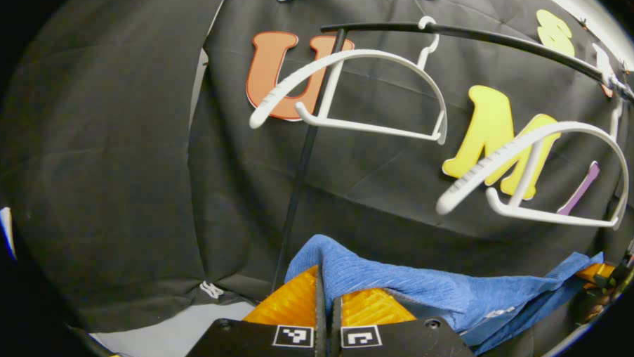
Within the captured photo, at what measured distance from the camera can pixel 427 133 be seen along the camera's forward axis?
48.4cm

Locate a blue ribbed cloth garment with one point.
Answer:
[444,295]

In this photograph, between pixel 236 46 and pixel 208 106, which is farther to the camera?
pixel 208 106

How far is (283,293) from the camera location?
4.04 inches

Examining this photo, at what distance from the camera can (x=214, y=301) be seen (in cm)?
94.1

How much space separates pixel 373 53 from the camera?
155mm

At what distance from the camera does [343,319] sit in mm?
78

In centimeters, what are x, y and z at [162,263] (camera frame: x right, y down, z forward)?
(-67.5, 42.9, 73.7)

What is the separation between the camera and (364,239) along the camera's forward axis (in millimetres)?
613

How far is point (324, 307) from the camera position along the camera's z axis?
91mm

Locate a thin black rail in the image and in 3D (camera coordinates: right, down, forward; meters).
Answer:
(494,39), at (0.186, -0.164, 0.133)

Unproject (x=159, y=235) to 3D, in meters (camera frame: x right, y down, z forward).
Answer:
(-0.604, 0.255, 0.674)

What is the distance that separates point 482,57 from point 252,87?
655 mm

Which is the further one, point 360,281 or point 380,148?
point 380,148

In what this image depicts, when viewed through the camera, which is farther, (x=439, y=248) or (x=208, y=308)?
(x=208, y=308)

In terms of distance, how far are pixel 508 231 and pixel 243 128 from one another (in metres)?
0.882

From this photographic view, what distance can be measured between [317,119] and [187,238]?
0.871m

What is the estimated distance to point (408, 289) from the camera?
0.108 m

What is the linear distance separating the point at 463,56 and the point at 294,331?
2.103 ft
